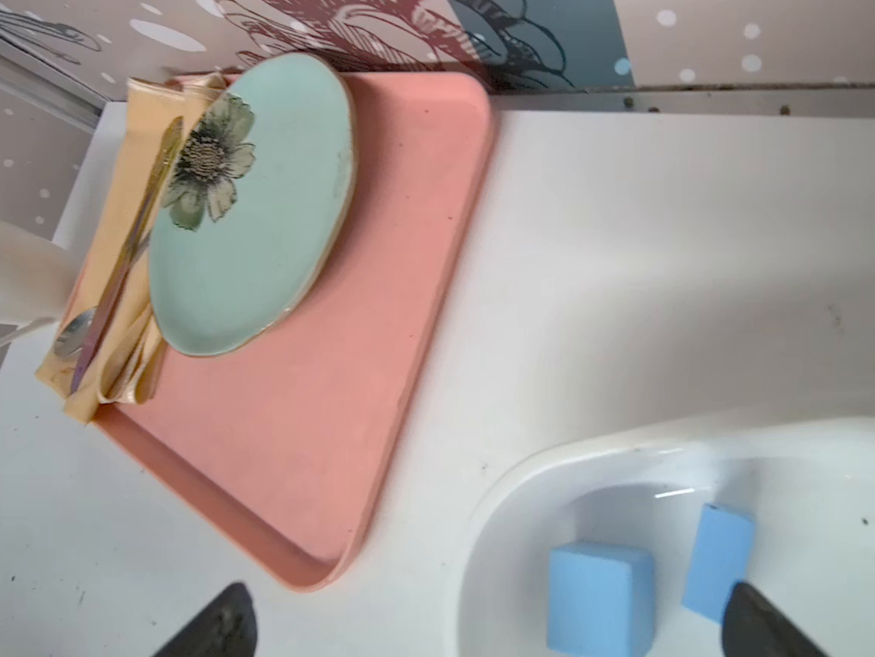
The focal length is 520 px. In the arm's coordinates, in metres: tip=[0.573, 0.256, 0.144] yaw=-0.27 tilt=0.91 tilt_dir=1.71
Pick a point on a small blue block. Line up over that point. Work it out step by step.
Small blue block: at (724, 529)
Going straight down, the gripper lands at: (615, 569)
Offset right in the image ≈ 0.035 m
Offset up in the image ≈ 0.012 m
Image right, in the arm's axes = (cos(yaw), sin(yaw)) = (cos(-0.27), sin(-0.27)) = (0.964, -0.267)
Image up, in the arm's axes = (-sin(yaw), cos(yaw)) = (0.267, 0.964)
Move = offset right × image right + offset up × image up = 0.035 × (0.964, -0.267) + 0.012 × (0.267, 0.964) = (0.037, 0.002) m
New position = tip + move = (0.573, 0.256) + (0.037, 0.002) = (0.610, 0.258) m
Distance to move = √(0.037² + 0.002²) = 0.037 m
Lined up before the move (within 0.02 m)? 0.037 ≥ 0.02, so no
